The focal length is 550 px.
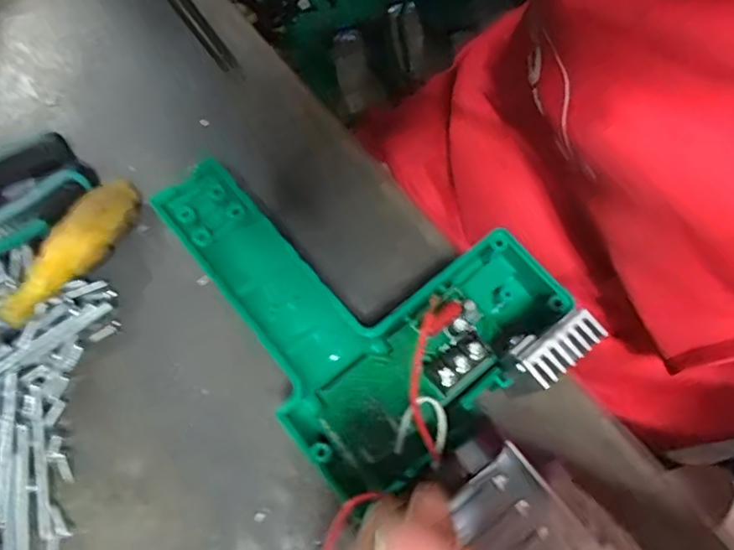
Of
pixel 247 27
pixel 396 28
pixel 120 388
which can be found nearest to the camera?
pixel 120 388

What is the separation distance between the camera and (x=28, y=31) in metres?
0.303

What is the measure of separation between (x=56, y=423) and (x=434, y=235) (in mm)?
184

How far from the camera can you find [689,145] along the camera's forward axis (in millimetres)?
209

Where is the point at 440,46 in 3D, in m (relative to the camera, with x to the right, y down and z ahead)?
(0.150, -0.465, 1.125)

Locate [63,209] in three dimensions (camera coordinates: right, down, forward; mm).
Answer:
(-138, -30, 252)

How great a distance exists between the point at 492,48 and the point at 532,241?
145 mm

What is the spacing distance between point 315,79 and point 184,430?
1.049 meters

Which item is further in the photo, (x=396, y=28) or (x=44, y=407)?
(x=396, y=28)

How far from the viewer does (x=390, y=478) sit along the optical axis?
0.208 metres

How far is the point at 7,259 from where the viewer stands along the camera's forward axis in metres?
0.249

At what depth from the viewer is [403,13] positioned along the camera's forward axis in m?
1.093

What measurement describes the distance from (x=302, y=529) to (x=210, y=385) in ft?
0.232

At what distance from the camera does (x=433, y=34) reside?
111.8 centimetres

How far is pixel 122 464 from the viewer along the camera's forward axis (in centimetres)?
23.0

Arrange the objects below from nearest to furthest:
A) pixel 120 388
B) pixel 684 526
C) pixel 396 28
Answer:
pixel 684 526, pixel 120 388, pixel 396 28

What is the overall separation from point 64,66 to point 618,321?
34.7 centimetres

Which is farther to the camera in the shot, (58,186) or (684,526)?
(58,186)

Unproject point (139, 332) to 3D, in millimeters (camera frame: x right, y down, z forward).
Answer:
(-103, 26, 250)

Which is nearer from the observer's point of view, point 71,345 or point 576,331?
point 576,331

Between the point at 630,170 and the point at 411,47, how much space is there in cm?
95.9

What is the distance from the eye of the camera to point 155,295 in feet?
0.838

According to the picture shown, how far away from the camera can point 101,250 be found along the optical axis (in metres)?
0.249
